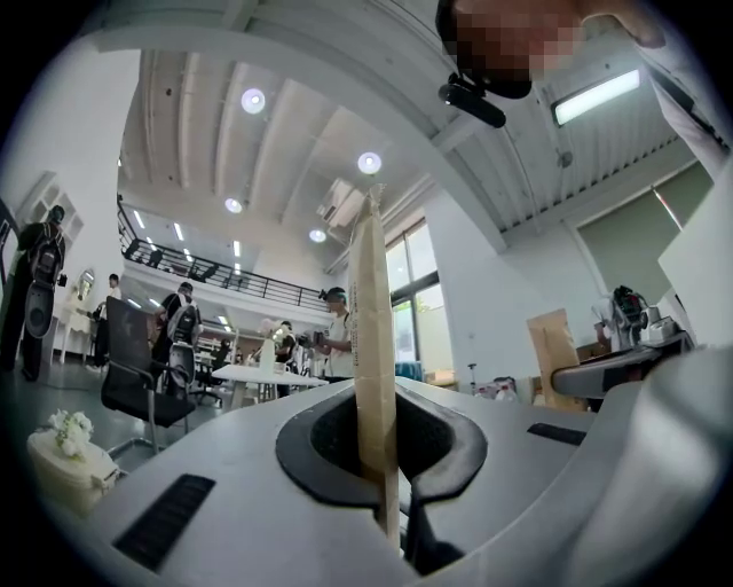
In the real scene, pixel [427, 268] and pixel [369, 179] are separated by three hundred two centimetres, point to point.
The range from the camera to pixel [479, 374] is two hundred sixteen centimetres.
Measured from the camera, pixel [427, 268] is three hundred seventy-eight centimetres away.
The scene depth at pixel [387, 162] is three hundred eighty-seven centimetres.
Measured from the camera, the farther of pixel [222, 288] and pixel [297, 283] is pixel [297, 283].
The distance from the camera to pixel [369, 179] comes out to four hundred thirty-seven centimetres.
Straight-line distance, pixel [479, 374] to pixel [297, 283]: five hundred seventy-seven centimetres.
